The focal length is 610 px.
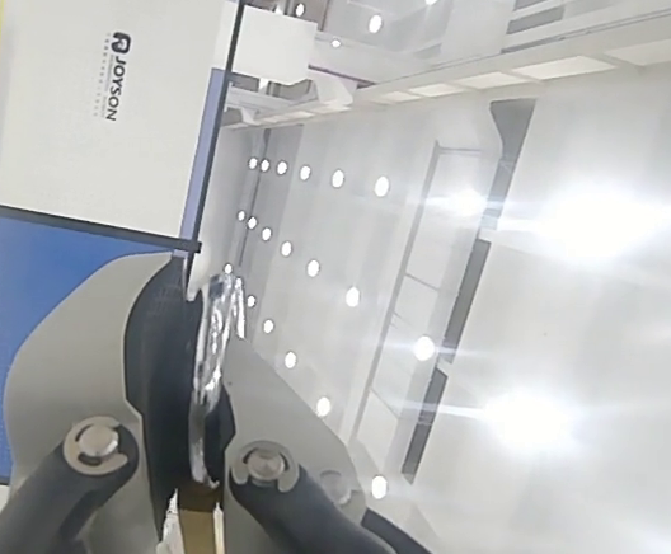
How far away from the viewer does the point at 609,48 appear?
387.7cm

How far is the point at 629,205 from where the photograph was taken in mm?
3857

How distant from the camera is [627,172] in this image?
12.851 ft

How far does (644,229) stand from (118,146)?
2.904 meters

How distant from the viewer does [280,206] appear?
27.224ft

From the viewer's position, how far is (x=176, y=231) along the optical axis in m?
3.149

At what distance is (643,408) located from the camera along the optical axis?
3.558 meters

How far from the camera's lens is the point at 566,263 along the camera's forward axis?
166.05 inches

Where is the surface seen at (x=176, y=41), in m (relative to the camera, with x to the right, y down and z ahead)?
(-0.771, -1.157, 2.949)

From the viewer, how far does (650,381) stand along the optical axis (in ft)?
11.647

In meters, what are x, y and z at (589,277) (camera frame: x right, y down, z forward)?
(1.505, 0.012, 4.022)

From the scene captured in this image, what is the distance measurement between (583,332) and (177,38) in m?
2.902

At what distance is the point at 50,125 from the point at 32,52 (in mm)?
354

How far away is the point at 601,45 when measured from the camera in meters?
3.916

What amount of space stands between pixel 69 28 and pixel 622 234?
10.633 ft

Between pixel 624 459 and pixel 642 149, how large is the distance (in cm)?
174.0

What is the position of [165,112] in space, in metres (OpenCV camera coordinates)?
(-0.841, -0.831, 3.006)

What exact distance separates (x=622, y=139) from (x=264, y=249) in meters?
5.108
